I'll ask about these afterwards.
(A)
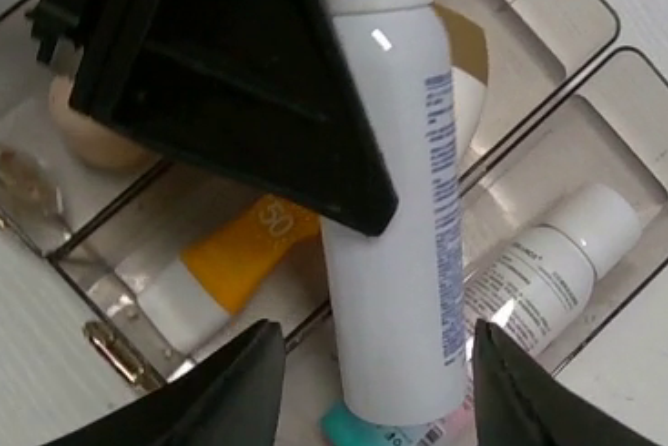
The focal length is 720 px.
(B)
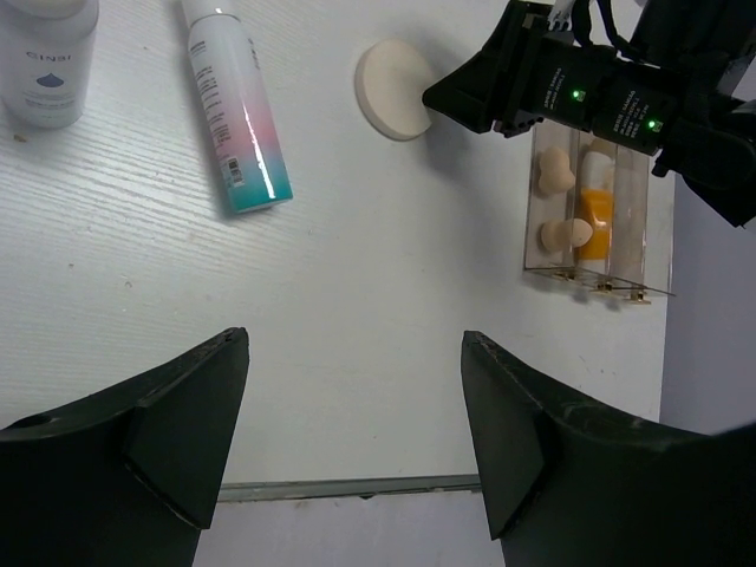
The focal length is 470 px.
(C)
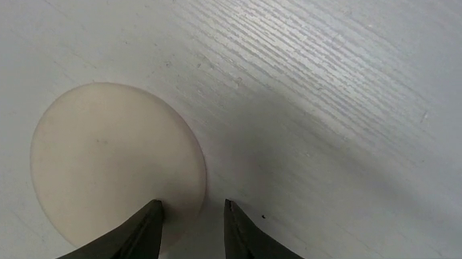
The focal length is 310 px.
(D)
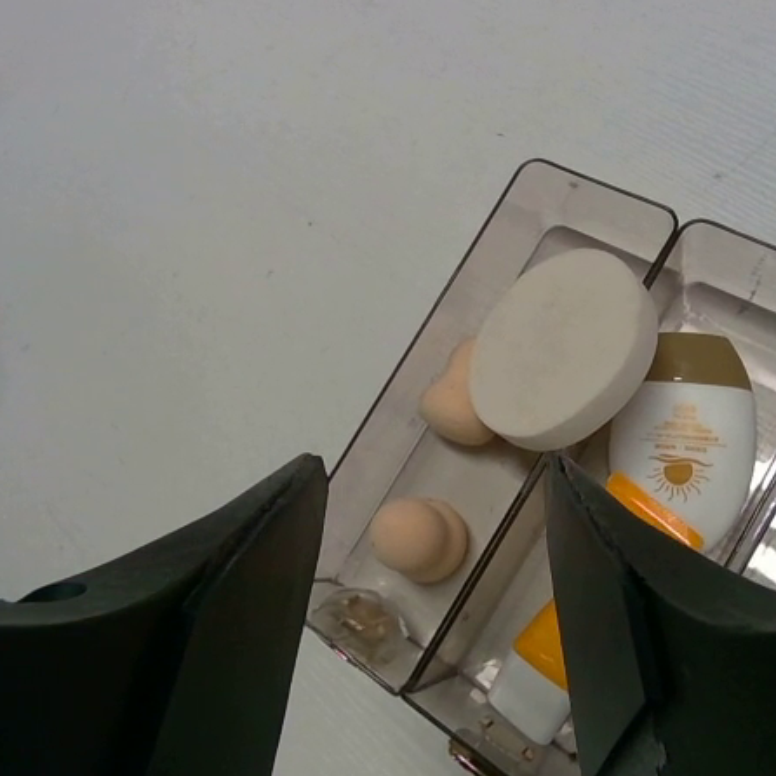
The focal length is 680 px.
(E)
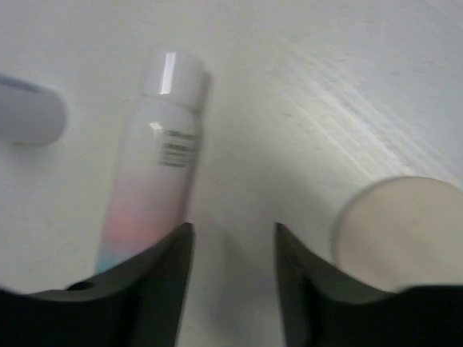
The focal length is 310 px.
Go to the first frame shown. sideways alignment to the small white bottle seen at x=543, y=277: 6.2 centimeters right
